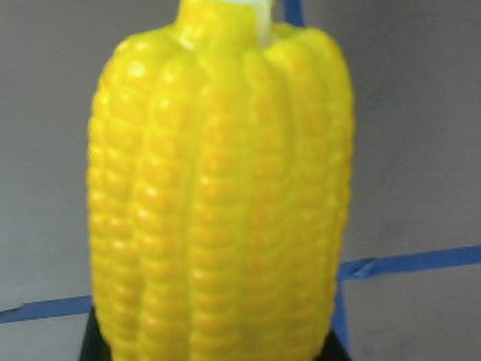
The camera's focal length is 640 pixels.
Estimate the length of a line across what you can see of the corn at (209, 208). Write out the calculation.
Actual span ≈ 4.6 cm
Opposite edges: (88, 208), (346, 208)
Apparent span = 346 - 88 = 258 px
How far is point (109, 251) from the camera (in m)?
0.11
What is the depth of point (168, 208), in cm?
10.2
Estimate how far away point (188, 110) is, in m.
0.10
